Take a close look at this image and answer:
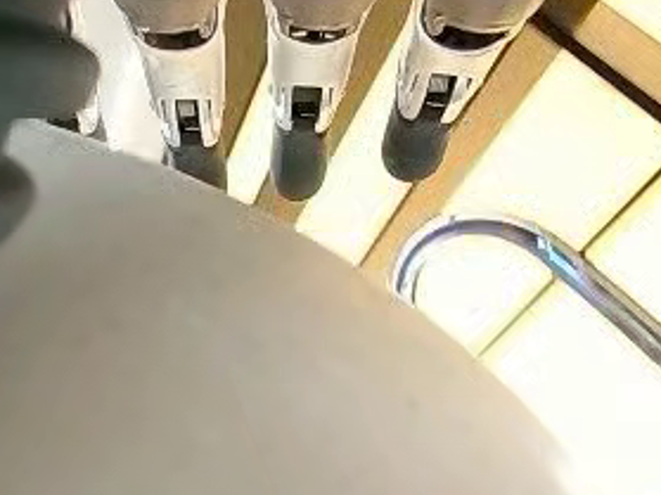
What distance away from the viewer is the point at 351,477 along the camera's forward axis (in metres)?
0.086

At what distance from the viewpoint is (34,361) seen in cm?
7.5

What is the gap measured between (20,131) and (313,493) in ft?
0.174

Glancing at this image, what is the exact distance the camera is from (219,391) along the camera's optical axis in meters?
0.082

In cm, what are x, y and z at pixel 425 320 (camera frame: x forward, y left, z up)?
(10.0, -1.2, -1.0)

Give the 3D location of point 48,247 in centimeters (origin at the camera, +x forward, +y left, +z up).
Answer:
(8.0, 3.1, 0.0)

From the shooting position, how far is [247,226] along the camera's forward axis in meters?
0.090

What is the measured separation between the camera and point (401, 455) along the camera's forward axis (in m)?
0.090

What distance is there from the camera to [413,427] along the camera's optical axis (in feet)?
0.304

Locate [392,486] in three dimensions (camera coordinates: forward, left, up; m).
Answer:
(0.088, -0.008, -0.028)

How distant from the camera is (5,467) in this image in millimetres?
71

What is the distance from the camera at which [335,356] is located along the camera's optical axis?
90 mm

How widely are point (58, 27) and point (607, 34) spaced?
2.412ft

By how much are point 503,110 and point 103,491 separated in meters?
0.776

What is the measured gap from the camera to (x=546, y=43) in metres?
0.774
